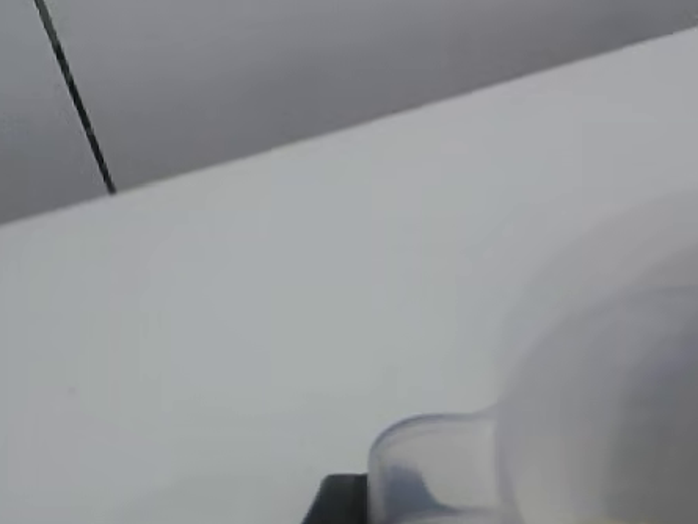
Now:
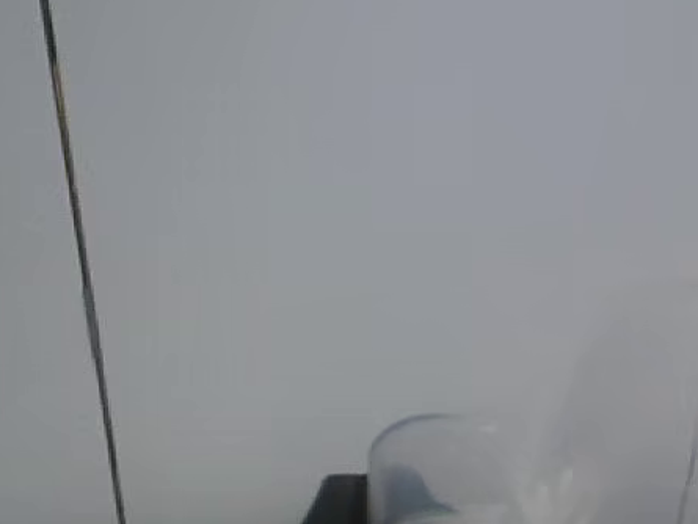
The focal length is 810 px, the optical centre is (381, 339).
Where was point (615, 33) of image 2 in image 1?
out of view
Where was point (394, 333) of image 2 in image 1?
out of view
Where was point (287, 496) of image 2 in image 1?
out of view
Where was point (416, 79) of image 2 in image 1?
out of view
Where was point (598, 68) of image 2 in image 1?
out of view
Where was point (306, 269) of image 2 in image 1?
out of view
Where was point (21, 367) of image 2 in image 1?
out of view
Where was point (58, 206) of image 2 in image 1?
out of view
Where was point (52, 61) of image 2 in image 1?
out of view
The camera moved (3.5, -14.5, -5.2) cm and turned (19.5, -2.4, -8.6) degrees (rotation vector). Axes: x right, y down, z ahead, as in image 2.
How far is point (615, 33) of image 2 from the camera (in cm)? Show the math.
In image 1: out of view, so can't triangulate
Estimated depth ~ 40.4 cm
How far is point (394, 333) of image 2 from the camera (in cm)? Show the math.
In image 1: out of view, so can't triangulate
Estimated depth ~ 45.6 cm
